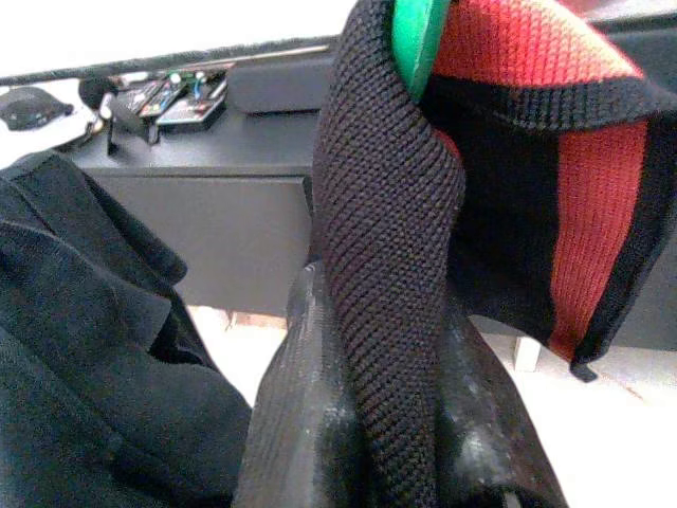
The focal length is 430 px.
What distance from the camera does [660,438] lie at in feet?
2.491

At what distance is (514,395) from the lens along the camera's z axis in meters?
0.061

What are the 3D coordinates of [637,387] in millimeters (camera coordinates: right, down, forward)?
(568, 256, 822)

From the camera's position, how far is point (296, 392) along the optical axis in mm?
55

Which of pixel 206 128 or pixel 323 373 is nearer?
pixel 323 373

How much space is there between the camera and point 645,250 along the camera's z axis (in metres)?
0.072

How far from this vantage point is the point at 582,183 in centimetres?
7.2

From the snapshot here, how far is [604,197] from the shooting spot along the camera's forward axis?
0.071 m

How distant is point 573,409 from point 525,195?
0.879 meters

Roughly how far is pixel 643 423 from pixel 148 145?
0.992 meters

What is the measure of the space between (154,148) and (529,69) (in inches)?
28.61

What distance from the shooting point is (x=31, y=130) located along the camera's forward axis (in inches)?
29.49

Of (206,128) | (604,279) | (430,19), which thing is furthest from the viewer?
(206,128)

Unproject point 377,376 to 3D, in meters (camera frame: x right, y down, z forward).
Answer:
(0.004, 0.015, 0.054)

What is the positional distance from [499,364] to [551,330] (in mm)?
42

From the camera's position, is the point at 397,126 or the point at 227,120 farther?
the point at 227,120

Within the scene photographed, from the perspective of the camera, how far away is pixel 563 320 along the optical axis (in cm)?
9.5

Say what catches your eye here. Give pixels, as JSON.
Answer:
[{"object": "black-and-red knit garment", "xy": [497, 180]}]
